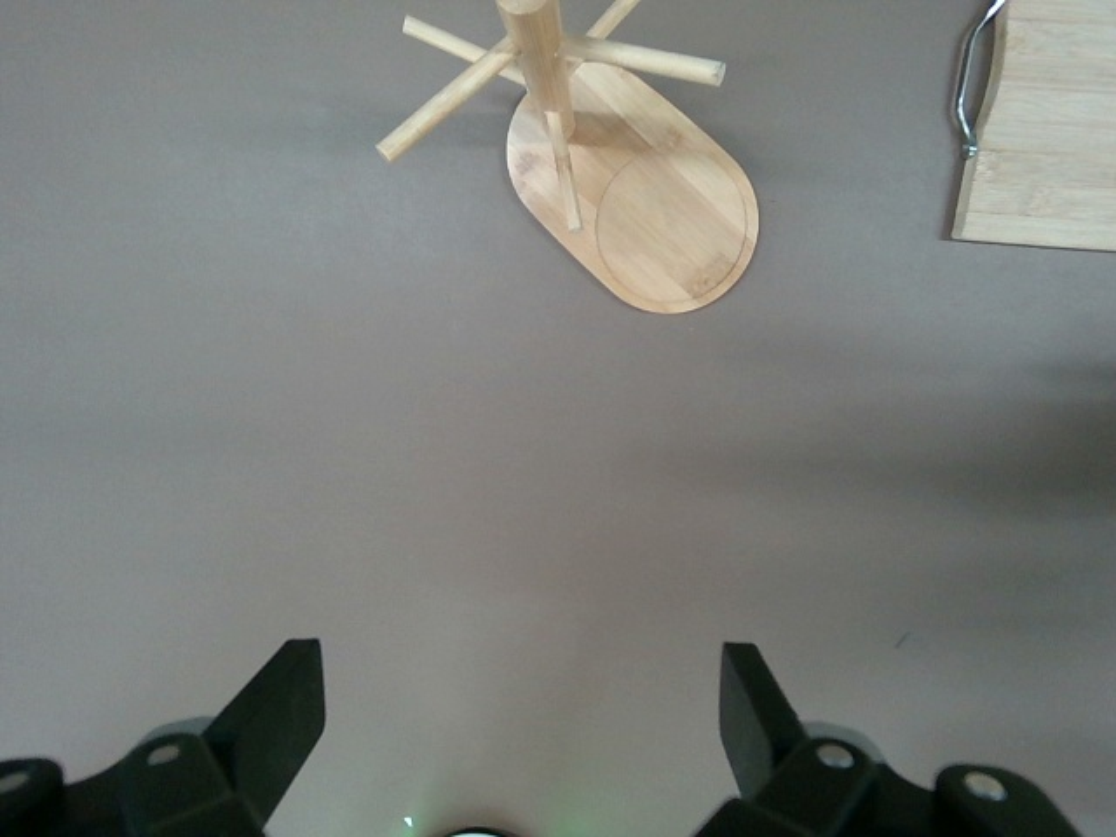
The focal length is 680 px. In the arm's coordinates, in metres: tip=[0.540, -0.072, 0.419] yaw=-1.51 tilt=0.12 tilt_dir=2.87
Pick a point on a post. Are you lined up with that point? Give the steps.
Post: pixel (548, 70)
Spot straight below the gripper: (569, 401)
Error right in the image: about -0.001 m
Error up in the image: about 0.199 m
Image right, in the arm's axes = (cos(yaw), sin(yaw)) = (cos(-1.51), sin(-1.51)) = (0.061, -0.998)
Image up, in the arm's axes = (-sin(yaw), cos(yaw)) = (0.998, 0.061)
Move = error right * image right + error up * image up = -0.001 * (0.061, -0.998) + 0.199 * (0.998, 0.061) = (0.199, 0.013) m
Goal = tip + move = (0.540, -0.072) + (0.199, 0.013) = (0.739, -0.059) m
Length of the move = sqrt(0.199^2 + 0.013^2) = 0.199 m
Lined up (within 0.02 m)? 0.199 >= 0.02, so no
